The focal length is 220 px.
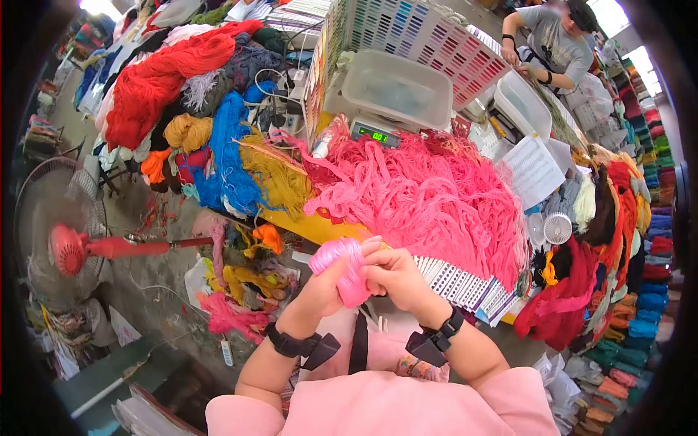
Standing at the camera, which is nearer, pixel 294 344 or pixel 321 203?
pixel 294 344

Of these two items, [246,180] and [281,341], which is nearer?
[281,341]

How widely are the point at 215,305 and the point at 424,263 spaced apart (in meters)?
1.12

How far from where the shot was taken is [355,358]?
13.39 inches

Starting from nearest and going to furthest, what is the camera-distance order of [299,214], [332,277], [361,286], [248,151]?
1. [332,277]
2. [361,286]
3. [248,151]
4. [299,214]

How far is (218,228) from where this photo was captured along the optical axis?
40.22 inches

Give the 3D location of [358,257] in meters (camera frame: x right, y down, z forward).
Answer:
(0.012, 0.049, 0.282)

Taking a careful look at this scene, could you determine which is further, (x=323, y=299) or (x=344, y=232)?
(x=344, y=232)

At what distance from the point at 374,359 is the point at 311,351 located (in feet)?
0.41

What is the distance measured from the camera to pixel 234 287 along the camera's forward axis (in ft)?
3.35

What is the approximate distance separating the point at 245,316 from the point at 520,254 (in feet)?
4.39

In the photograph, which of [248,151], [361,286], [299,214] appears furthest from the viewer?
[299,214]

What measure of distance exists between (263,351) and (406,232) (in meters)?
0.43

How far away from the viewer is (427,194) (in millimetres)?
531

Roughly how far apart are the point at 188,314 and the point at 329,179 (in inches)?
49.62

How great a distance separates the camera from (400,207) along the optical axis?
531 mm

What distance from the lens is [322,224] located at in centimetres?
59.8

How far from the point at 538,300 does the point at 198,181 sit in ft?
4.23

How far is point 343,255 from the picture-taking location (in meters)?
0.27

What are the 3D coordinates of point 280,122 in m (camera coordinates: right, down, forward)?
(-0.185, -0.257, 0.540)

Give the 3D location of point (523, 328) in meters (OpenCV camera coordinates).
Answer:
(0.684, 0.435, 0.600)

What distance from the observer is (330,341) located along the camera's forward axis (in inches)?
11.31

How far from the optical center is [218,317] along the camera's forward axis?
1.03m
